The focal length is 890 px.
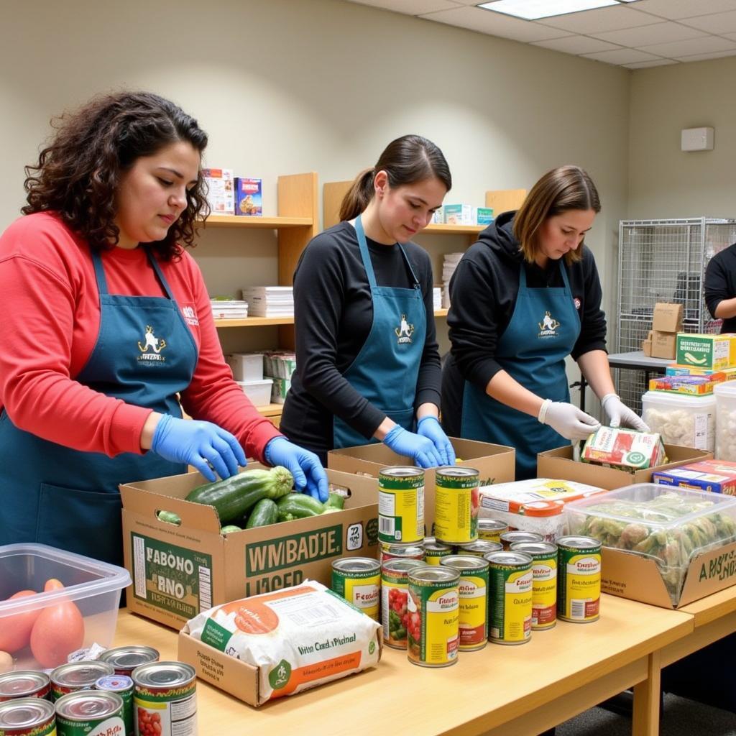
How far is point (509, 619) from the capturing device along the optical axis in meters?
1.45

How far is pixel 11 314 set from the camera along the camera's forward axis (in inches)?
61.5

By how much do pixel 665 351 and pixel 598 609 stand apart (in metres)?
4.66

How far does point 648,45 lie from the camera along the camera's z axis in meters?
6.29

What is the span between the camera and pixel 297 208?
478 centimetres

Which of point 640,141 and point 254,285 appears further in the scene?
point 640,141

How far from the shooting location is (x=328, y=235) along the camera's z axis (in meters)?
2.38

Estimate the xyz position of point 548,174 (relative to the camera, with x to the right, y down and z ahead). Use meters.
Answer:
(0.52, -0.56, 2.57)

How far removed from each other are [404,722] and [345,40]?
4.60m

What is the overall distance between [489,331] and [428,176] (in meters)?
0.52

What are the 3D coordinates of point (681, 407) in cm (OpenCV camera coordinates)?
(85, 11, 242)

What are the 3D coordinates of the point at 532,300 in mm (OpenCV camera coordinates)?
(482, -200, 2615)

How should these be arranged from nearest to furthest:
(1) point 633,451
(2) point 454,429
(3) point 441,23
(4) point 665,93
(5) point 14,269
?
(5) point 14,269 < (1) point 633,451 < (2) point 454,429 < (3) point 441,23 < (4) point 665,93

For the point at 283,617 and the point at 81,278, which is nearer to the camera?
the point at 283,617

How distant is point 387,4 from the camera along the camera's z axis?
5.20 meters

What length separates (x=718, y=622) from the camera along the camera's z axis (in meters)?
1.75

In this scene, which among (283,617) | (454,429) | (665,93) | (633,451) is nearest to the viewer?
(283,617)

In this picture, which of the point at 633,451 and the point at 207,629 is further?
the point at 633,451

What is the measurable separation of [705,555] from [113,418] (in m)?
1.12

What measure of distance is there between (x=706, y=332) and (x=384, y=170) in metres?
4.45

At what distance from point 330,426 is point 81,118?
1058mm

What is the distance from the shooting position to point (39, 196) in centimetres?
172

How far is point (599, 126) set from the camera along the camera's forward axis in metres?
7.00
